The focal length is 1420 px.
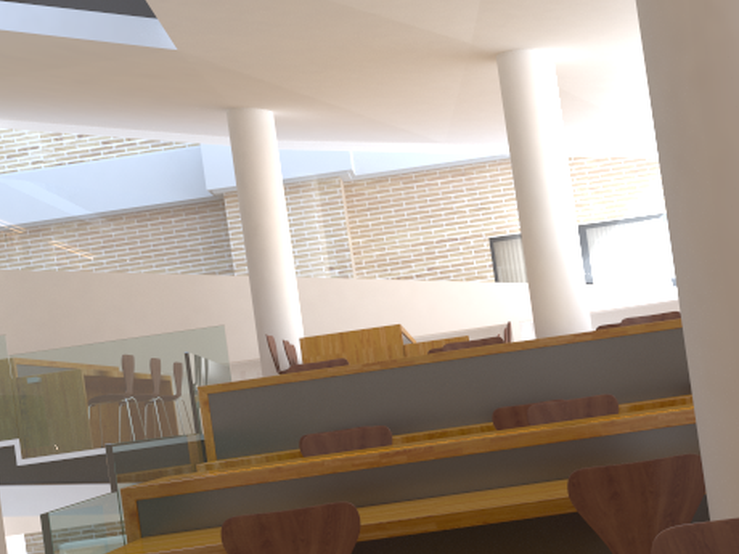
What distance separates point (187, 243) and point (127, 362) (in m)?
4.94

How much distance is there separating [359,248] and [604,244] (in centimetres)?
259

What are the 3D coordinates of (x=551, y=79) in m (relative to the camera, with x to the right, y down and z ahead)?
(1.37, -1.47, 10.74)

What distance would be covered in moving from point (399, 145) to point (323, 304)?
6.18 ft

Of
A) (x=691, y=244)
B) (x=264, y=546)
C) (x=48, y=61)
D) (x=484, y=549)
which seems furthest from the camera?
(x=48, y=61)

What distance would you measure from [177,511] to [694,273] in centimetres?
224

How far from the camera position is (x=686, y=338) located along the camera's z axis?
3.56m

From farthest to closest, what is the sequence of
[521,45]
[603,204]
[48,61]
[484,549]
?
1. [603,204]
2. [48,61]
3. [521,45]
4. [484,549]

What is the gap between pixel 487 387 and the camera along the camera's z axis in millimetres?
7735

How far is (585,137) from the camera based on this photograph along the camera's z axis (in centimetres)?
1442

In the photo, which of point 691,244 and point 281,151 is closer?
point 691,244

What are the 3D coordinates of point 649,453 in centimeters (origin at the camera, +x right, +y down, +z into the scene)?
(97, 61, 487)

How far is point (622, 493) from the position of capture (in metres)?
3.86

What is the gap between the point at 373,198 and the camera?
598 inches

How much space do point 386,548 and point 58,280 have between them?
35.5ft

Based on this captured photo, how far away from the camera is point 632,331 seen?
7695mm

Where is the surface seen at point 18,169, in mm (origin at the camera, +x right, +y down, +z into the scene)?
(-3738, -1135, 15484)

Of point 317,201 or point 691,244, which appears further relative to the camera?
point 317,201

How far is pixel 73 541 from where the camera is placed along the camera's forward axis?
4142 millimetres

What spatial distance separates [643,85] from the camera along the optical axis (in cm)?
1198

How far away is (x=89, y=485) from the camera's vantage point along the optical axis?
34.2 feet

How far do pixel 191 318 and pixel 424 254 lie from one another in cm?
253

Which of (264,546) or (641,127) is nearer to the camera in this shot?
(264,546)
